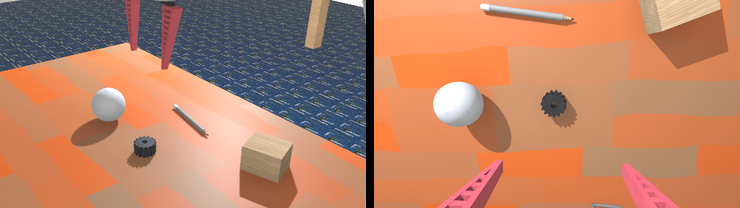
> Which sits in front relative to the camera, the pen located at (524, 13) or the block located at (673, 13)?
block
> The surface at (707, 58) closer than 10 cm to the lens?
no
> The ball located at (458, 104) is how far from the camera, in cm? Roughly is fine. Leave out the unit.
26
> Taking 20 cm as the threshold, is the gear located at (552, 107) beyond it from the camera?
yes
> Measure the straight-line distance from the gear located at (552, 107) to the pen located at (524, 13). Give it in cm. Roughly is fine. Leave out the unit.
14
